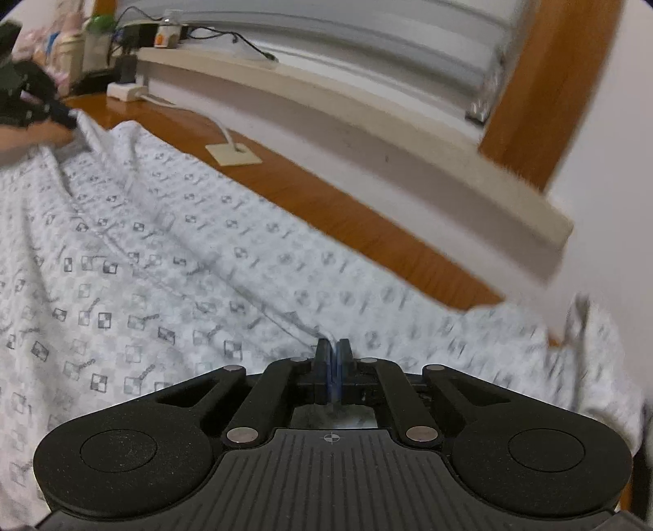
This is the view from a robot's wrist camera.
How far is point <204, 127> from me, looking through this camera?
39.5 centimetres
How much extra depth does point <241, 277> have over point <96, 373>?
7.4 centimetres
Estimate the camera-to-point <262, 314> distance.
15.9 centimetres
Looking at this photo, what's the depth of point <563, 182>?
21.2 centimetres
